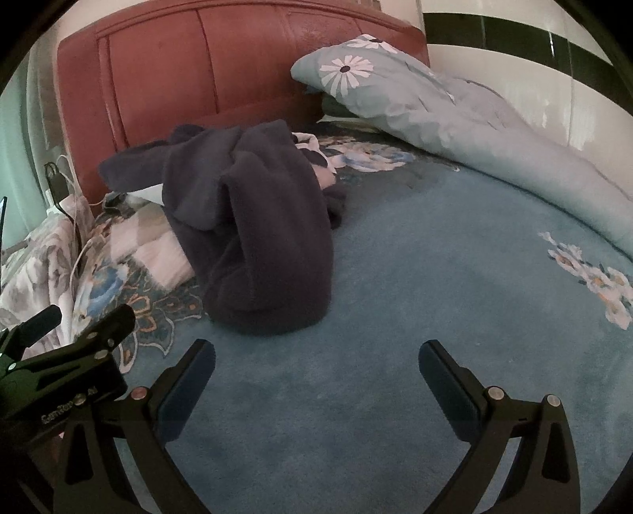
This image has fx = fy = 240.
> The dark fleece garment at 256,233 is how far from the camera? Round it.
Roughly 15 cm.
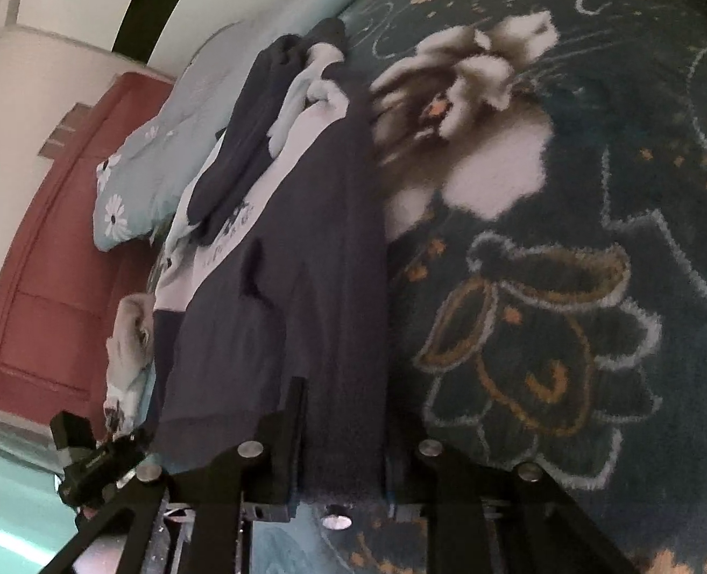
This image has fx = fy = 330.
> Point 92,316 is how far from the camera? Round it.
Roughly 85 cm.
